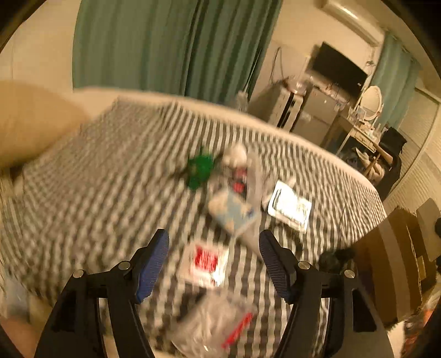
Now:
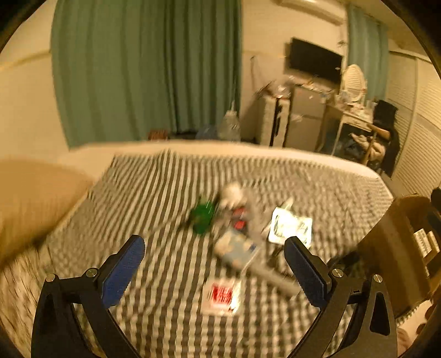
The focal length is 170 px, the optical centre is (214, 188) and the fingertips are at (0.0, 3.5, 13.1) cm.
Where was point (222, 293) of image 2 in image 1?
[206, 259]
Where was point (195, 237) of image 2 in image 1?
[185, 190]
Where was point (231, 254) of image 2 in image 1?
[223, 217]
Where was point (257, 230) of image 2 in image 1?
[257, 198]
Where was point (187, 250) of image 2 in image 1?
[174, 202]
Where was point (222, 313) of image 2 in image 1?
[201, 283]
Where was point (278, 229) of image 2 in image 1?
[277, 204]
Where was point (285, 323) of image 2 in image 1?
[272, 309]
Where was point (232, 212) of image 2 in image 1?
[233, 172]
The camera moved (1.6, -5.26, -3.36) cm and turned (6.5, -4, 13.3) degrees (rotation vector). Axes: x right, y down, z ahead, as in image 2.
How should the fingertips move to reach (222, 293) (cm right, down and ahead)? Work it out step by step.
In image 1: (206, 259)
Lens distortion: too large to triangulate
Estimated depth ≈ 24.2 cm
Right of the camera ≈ 1.3 cm
Down from the camera ≈ 17.3 cm
Offset = (right, down, depth) - fingertips = (1.3, 17.3, 24.2) - (0.0, 3.5, 13.1) = (1.3, 13.8, 11.1) cm
Between the fingers? no
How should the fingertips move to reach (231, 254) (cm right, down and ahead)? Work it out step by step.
In image 1: (223, 217)
Lens distortion: too large to triangulate
Estimated depth ≈ 27.9 cm
Right of the camera ≈ 3.0 cm
Down from the camera ≈ 11.5 cm
Offset = (right, down, depth) - fingertips = (3.0, 11.5, 27.9) - (0.0, 3.5, 13.1) = (3.0, 8.0, 14.8) cm
Between the fingers? no
